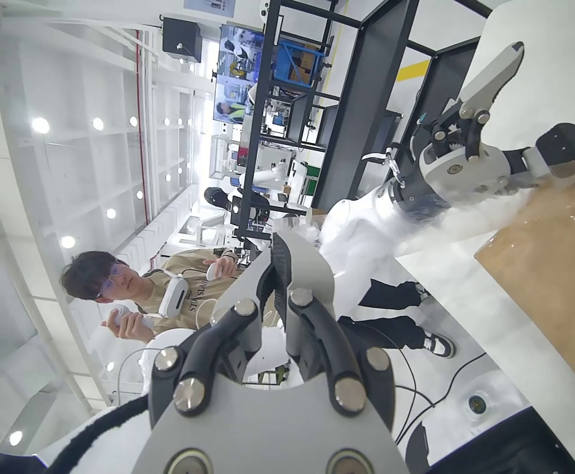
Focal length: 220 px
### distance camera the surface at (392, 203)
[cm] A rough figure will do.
about 25 centimeters

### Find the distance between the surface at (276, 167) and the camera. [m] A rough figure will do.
about 1.69 meters

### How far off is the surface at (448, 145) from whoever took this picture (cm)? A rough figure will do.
about 18 centimeters

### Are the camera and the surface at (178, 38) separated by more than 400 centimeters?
no

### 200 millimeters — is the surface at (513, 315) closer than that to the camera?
no

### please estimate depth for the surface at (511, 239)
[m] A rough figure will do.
about 0.20 meters

